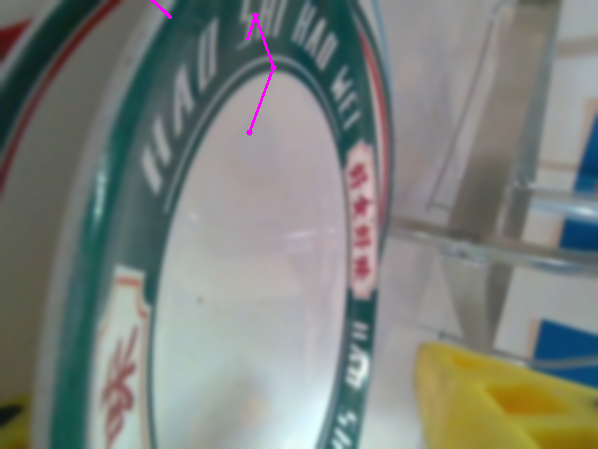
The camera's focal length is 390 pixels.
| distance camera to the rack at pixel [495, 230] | 9.8 in |
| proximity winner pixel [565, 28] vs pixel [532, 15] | Pixel [532, 15] |
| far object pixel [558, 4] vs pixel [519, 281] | Pixel [519, 281] |
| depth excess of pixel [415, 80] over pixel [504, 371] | 7.8 in |
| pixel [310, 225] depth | 6.4 in |
